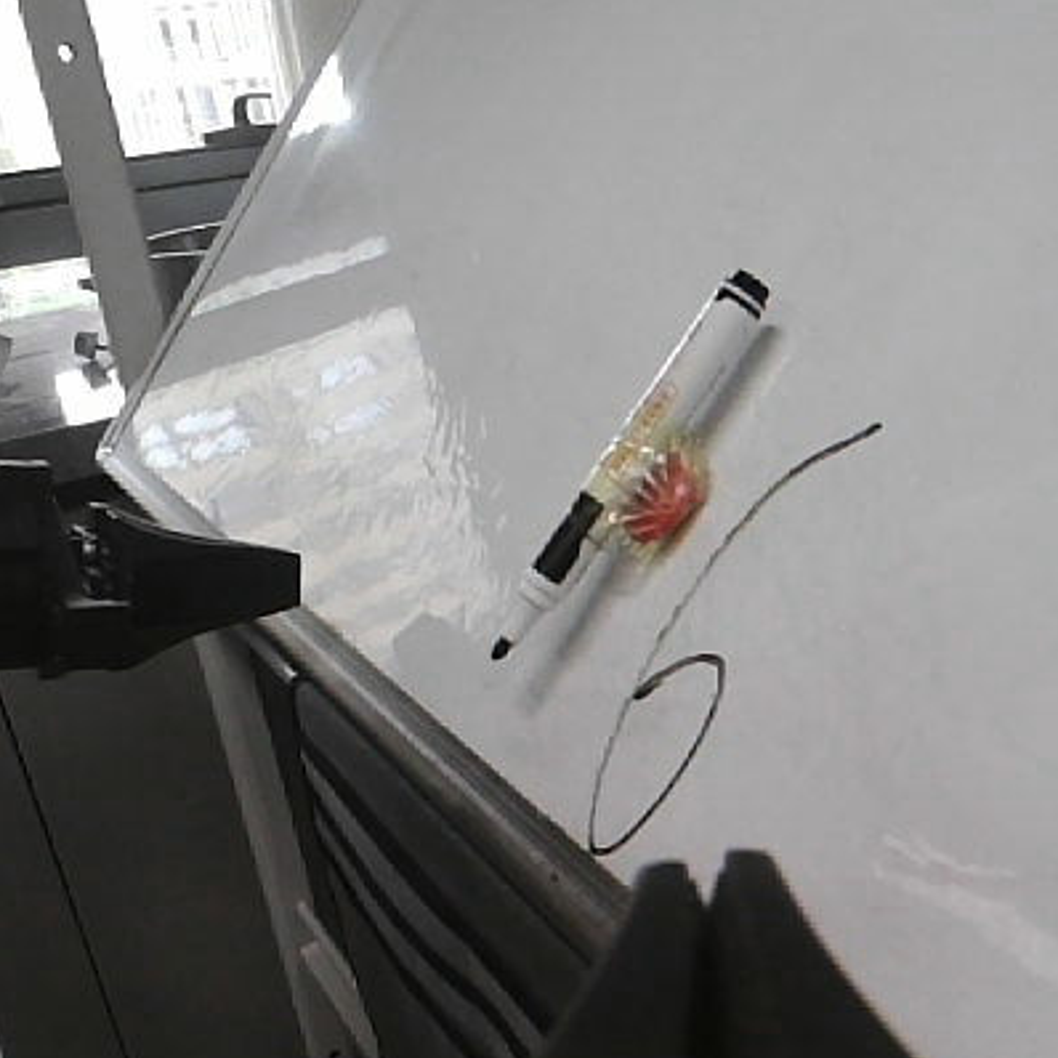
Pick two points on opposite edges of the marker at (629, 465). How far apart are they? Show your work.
Real span ≈ 14.0 cm
Edge pixels: (496, 657), (758, 282)
Span in the image = √((758 − 496)² + (657 − 282)²) = 457 px
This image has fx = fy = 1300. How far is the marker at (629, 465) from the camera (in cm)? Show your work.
Distance from the camera = focal length × real span / span in the image = 1300 × 14.0 / 457 = 39.8 cm
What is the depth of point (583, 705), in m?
0.400
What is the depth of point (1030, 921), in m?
0.270
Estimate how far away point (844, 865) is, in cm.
30.9
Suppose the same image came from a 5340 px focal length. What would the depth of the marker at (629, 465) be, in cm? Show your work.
Distance from the camera = focal length × real span / span in the image = 5340 × 14.0 / 457 = 163.6 cm
